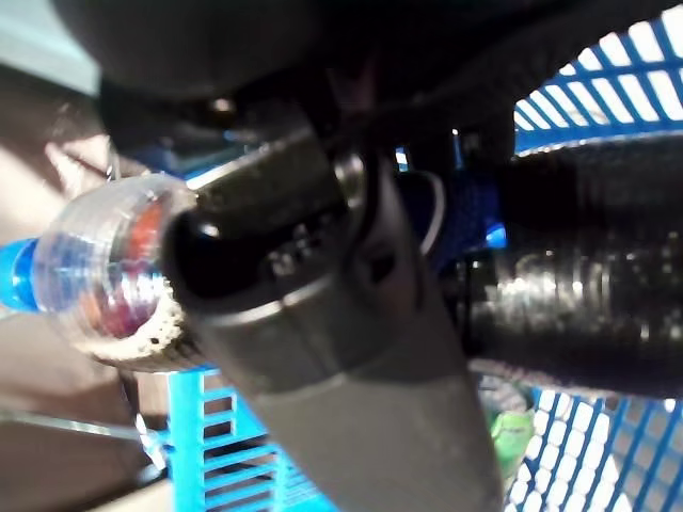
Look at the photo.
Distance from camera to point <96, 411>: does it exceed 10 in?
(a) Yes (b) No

a

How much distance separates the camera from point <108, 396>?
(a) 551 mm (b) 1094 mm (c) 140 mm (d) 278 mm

a

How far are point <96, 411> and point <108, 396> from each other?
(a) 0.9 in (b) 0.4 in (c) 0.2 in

a

